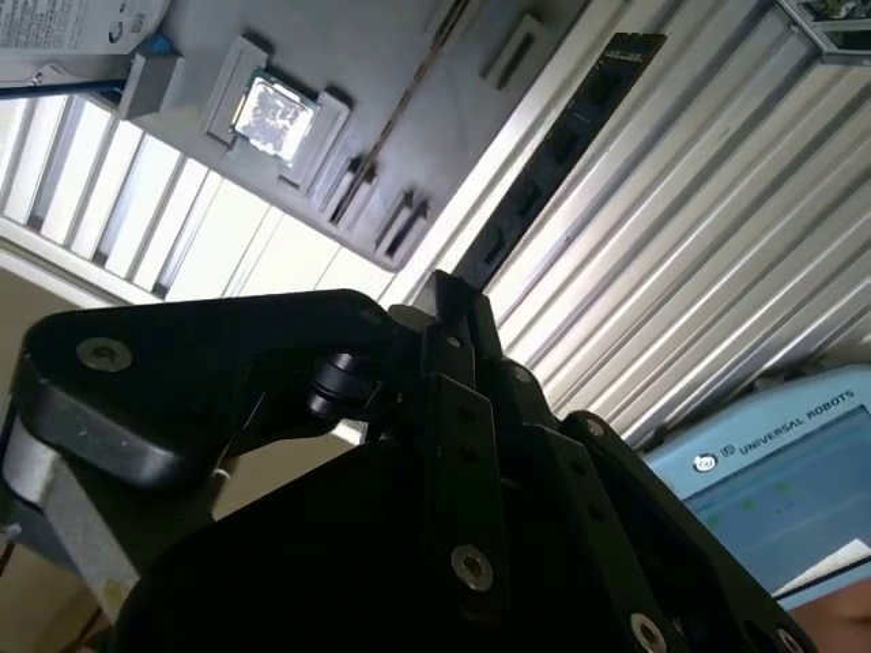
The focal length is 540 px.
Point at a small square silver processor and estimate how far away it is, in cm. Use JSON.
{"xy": [274, 116], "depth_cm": 27.8}
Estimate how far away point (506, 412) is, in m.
0.108
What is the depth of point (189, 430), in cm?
6.9
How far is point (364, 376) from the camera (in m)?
0.106
